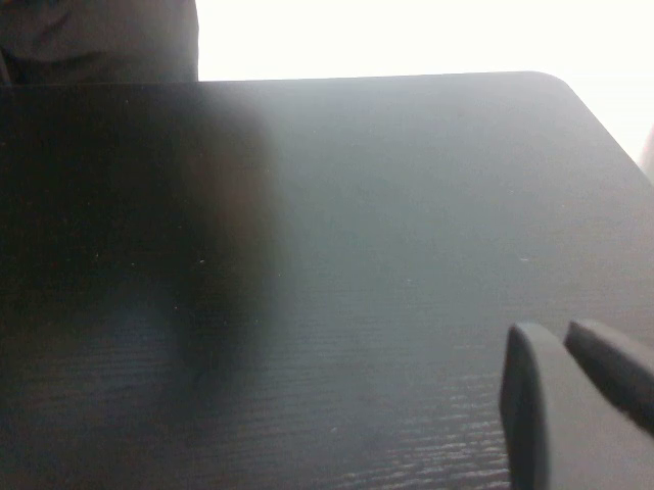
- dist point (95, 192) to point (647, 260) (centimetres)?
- 35.7 centimetres
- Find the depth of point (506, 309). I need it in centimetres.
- 35.1 centimetres
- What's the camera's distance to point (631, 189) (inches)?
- 17.8 inches
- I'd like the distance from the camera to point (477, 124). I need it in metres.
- 0.509 metres
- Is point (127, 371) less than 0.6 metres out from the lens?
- Yes
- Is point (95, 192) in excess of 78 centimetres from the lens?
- No
